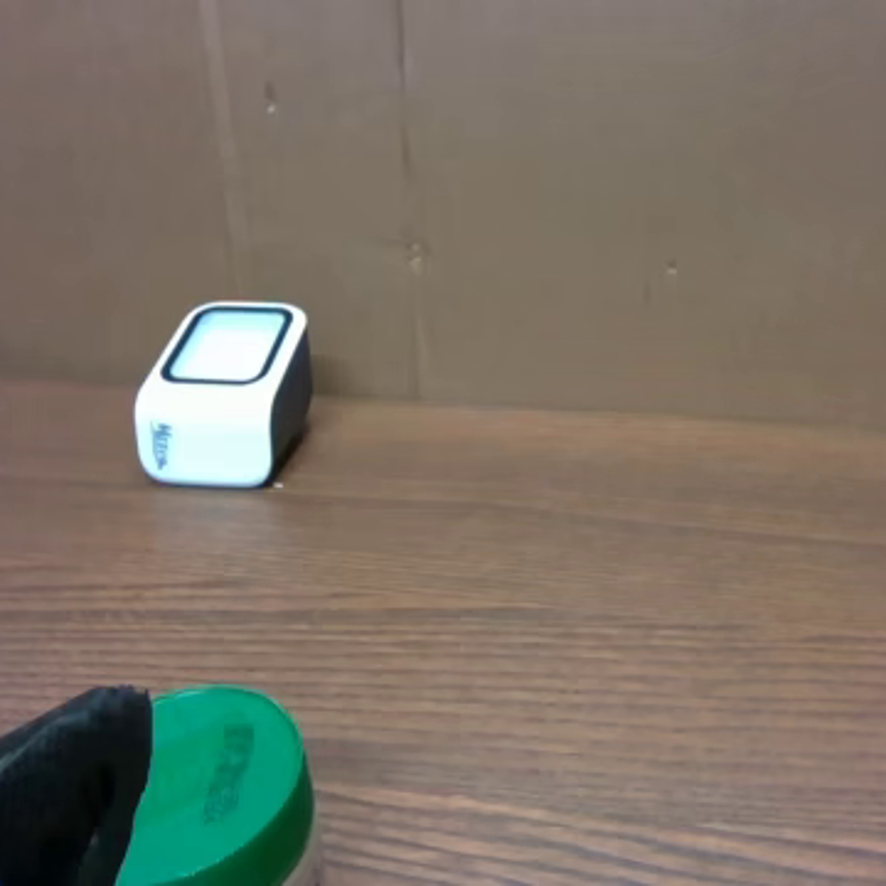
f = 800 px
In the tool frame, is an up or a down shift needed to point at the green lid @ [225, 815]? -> Down.
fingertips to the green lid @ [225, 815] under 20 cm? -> Yes.
